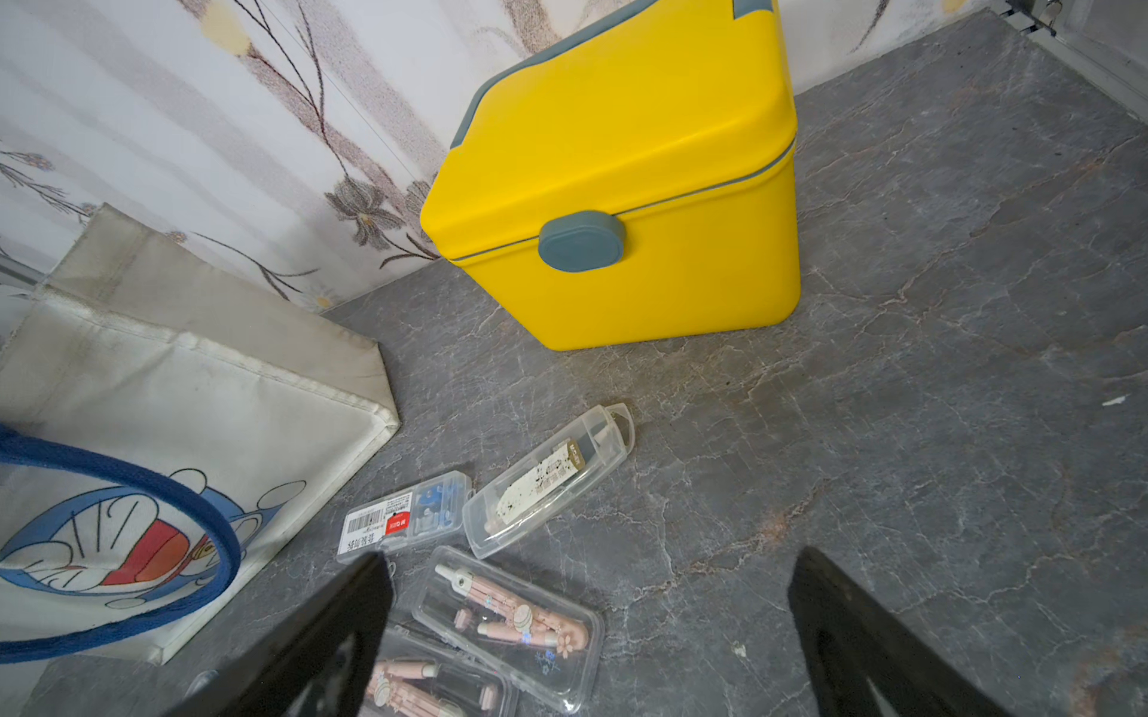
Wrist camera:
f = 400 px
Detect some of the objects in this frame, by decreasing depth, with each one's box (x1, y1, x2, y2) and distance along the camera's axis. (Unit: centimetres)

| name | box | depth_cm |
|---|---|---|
| clear plastic tray | [336, 471, 472, 563] | 31.7 |
| clear plastic tray | [463, 403, 634, 559] | 27.6 |
| clear plastic tray | [359, 627, 518, 717] | 26.7 |
| white Doraemon bag | [0, 207, 399, 662] | 26.3 |
| clear plastic tray | [413, 546, 604, 714] | 23.6 |
| yellow storage box | [422, 0, 800, 350] | 18.4 |

